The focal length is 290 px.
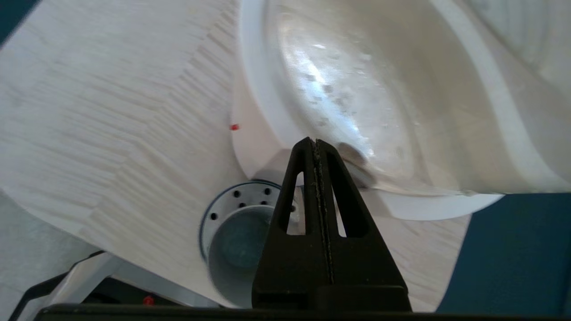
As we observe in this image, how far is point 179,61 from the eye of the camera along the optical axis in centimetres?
38.0

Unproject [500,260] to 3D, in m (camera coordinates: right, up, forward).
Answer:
(0.589, -0.267, 0.770)

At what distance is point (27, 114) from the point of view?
1.089 ft

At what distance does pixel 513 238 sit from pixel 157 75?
958 millimetres

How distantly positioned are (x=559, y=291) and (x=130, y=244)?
1092 millimetres

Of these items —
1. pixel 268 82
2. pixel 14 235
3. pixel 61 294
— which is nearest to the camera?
pixel 268 82

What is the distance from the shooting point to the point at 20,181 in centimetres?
32.2

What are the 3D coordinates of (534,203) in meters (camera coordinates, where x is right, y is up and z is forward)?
(0.721, -0.120, 0.815)

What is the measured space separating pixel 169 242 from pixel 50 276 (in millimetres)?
1003

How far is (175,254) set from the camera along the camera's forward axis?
34.4cm

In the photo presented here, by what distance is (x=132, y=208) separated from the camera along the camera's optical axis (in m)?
0.34

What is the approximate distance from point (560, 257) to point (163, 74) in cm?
111.4

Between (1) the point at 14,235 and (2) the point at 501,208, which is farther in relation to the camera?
(1) the point at 14,235

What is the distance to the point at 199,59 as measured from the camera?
0.39 metres

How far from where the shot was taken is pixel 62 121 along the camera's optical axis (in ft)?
1.11

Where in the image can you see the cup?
(236,254)

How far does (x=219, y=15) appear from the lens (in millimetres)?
400

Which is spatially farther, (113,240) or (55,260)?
(55,260)
